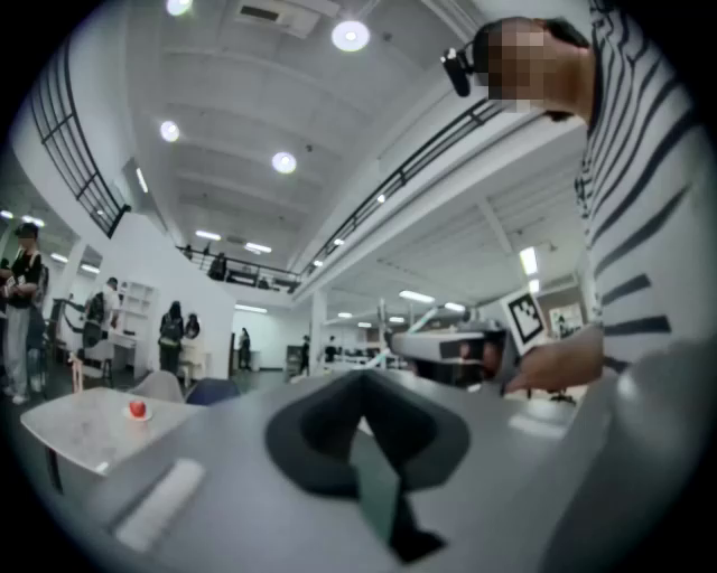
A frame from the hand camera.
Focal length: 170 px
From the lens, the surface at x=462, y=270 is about 3.303 m away.
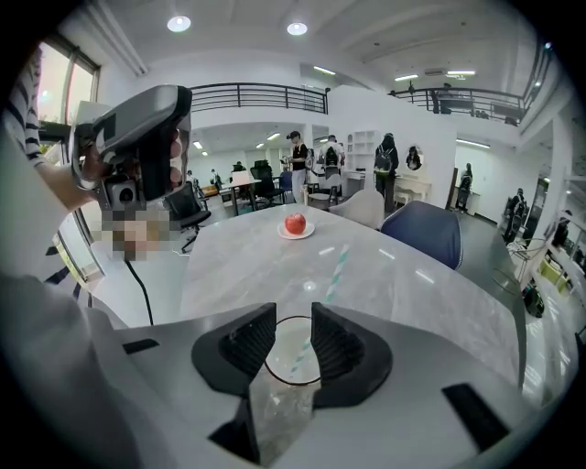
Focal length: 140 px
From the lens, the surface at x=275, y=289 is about 0.311 m away.
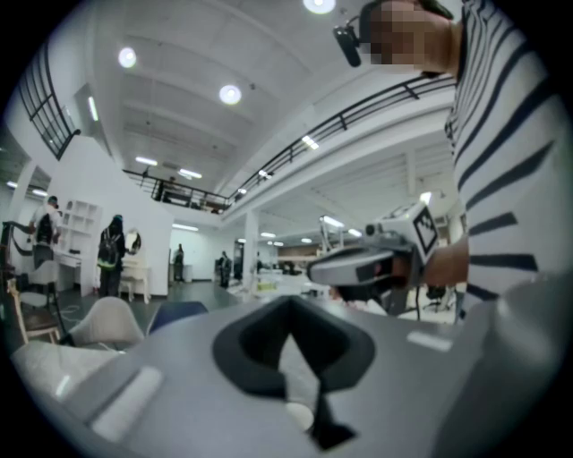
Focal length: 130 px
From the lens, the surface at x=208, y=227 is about 5.462 m away.
